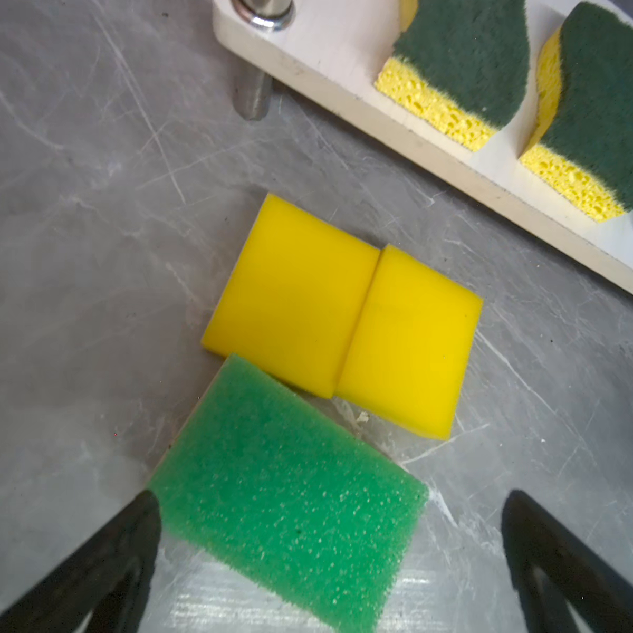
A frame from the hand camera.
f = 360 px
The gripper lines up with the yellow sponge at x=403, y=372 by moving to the right.
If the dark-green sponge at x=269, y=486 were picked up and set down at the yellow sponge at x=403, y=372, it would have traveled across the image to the right.
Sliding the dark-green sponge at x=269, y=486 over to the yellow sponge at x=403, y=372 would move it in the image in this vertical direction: up.
